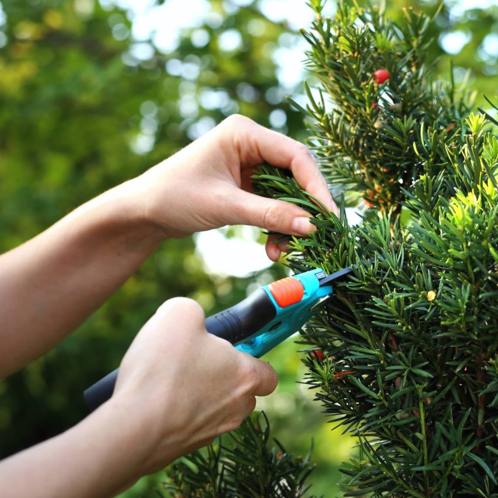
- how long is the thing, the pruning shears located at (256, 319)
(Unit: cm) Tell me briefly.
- The longest side of the pruning shears located at (256, 319) is approximately 19 cm.
